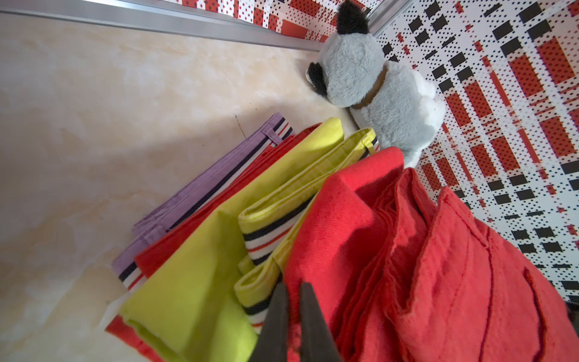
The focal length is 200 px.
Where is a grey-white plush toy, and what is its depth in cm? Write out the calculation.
Location: (387, 93)
Endpoints: (326, 40), (436, 133)
Size in pixels = sqrt((436 - 326)^2 + (133 - 40)^2) = 144 px
Real size ≈ 22.6 cm
Distance from the camera = focal length * real size / size in pixels = 200 * 22.6 / 144 = 31.4 cm
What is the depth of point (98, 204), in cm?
14.2
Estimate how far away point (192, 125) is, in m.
0.201
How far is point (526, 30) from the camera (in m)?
0.344
